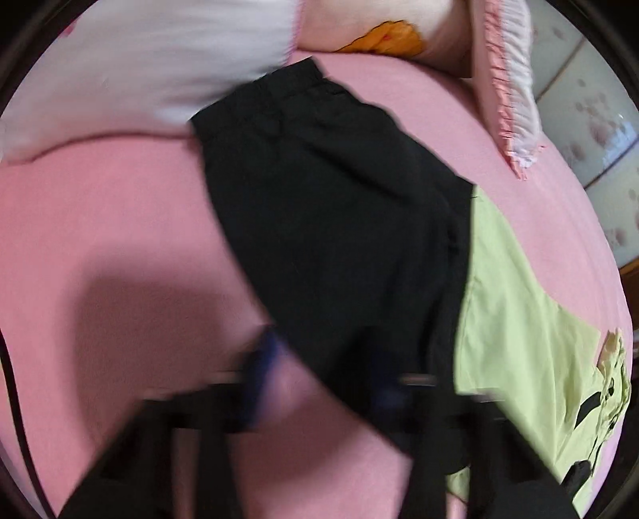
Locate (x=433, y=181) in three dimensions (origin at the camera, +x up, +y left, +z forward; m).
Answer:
(0.058, -0.074, 0.139)

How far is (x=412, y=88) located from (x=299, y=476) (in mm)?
399

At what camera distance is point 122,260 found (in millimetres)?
94

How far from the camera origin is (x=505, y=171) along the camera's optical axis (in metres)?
0.236

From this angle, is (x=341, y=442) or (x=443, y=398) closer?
(x=443, y=398)

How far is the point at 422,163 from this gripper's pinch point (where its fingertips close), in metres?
0.126

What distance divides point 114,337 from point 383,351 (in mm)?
122

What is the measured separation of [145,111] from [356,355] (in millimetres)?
198

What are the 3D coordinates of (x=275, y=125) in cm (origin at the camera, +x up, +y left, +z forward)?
(8.3, 2.4, 12.1)

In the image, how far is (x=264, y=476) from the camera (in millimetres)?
77

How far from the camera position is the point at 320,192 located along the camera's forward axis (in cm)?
11.7

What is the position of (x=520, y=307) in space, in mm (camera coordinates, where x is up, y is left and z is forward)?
(-27, -148, 133)

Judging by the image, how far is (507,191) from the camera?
215 millimetres

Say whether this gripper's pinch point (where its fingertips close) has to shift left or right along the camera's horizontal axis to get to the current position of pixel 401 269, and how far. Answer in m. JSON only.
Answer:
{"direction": "right", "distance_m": 0.038}

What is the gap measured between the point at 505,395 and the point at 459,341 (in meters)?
0.062

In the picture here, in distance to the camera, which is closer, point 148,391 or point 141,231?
point 148,391

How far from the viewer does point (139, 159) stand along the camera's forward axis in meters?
0.116

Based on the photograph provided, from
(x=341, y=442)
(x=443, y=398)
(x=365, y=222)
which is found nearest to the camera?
(x=443, y=398)

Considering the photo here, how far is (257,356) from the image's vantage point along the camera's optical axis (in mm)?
90

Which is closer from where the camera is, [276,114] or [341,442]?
[341,442]

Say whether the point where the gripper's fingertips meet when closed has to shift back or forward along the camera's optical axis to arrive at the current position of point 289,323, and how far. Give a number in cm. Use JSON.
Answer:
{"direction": "back", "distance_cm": 2.8}

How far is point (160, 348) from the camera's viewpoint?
8.7cm

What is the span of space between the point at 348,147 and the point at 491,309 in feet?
0.421

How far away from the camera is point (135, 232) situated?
101mm

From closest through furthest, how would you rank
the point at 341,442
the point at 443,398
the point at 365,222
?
the point at 443,398
the point at 341,442
the point at 365,222

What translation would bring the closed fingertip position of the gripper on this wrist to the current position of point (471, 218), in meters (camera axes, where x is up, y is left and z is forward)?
(0.070, -0.103, 0.009)

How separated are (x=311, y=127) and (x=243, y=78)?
60 millimetres
